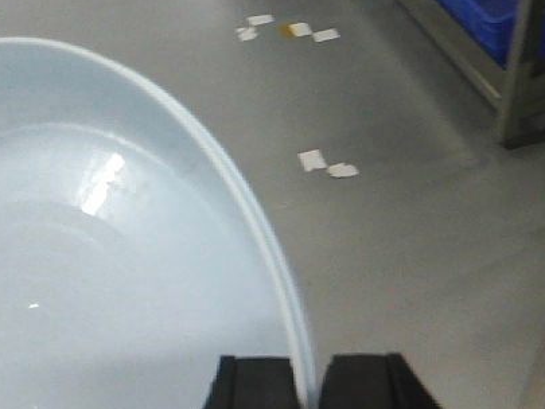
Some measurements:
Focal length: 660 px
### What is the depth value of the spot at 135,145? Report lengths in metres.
0.147 m.

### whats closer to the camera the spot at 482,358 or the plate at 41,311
The plate at 41,311.

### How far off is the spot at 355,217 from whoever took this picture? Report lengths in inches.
57.5 in.

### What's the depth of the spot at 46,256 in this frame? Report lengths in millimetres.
157 mm.

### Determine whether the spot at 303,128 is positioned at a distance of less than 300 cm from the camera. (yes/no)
Yes.

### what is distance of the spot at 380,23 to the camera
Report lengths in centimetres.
195.7 cm.

